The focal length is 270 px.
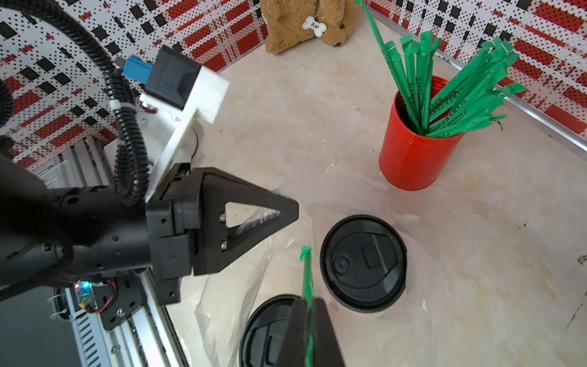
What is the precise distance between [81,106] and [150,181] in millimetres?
572

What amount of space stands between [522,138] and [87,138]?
3.014 ft

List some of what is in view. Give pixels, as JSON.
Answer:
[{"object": "clear carrier bag", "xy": [383, 343]}, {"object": "green straw", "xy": [305, 268]}]

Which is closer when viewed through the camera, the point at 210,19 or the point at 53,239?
the point at 53,239

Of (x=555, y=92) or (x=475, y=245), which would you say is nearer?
(x=475, y=245)

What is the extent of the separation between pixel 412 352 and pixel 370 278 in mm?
206

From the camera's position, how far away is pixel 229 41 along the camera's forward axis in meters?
0.689

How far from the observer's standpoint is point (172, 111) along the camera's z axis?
0.562 ft

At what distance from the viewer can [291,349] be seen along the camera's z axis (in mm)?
74

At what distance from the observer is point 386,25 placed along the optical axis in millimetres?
652

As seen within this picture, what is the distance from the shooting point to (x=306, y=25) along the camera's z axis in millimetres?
584

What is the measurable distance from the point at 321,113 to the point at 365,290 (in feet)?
1.275

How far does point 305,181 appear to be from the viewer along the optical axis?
506 millimetres

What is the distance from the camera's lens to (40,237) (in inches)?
5.80

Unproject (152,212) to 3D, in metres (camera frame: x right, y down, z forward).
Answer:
(-0.081, 0.015, 0.157)

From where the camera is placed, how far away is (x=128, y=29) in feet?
1.761

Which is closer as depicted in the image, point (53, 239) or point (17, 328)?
point (53, 239)

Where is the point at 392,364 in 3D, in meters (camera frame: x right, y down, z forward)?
(0.138, 0.233, 0.377)
